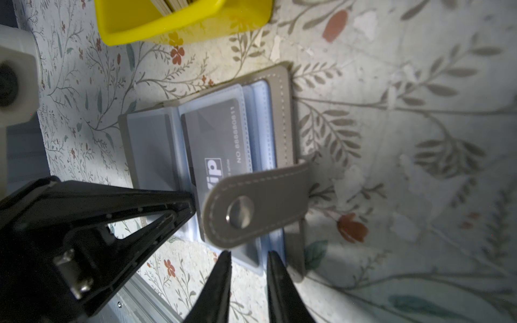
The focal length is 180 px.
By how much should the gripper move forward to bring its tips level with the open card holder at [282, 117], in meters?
0.02 meters

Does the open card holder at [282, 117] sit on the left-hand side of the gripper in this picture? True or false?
false

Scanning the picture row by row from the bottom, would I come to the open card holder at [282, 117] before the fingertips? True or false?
false

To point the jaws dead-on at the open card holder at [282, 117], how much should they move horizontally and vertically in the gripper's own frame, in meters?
0.02 meters to the right; 0.07 meters up

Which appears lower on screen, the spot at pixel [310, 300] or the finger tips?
the spot at pixel [310, 300]

